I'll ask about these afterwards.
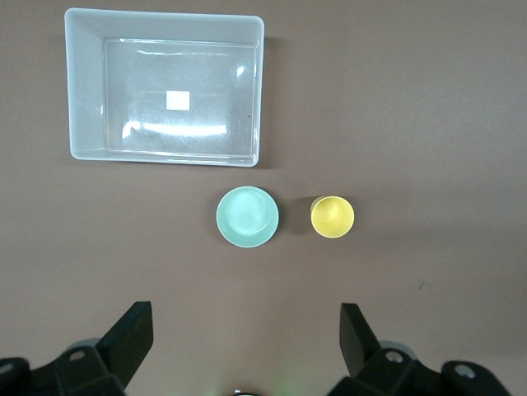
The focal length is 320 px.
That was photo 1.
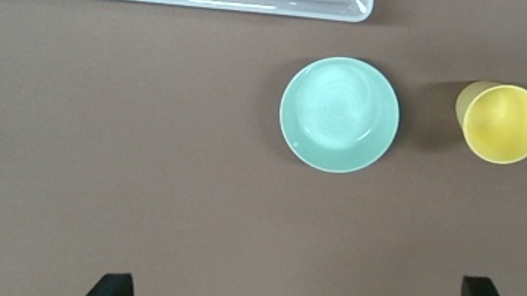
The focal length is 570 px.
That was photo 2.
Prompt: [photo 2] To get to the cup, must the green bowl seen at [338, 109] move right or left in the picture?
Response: right

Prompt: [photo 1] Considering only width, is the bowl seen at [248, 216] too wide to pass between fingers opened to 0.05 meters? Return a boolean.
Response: True

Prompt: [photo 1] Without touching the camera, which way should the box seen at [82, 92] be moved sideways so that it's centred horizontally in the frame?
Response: right

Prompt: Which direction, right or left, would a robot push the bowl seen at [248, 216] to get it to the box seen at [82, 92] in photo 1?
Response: left

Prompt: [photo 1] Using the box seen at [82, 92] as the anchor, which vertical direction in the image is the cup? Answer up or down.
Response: down

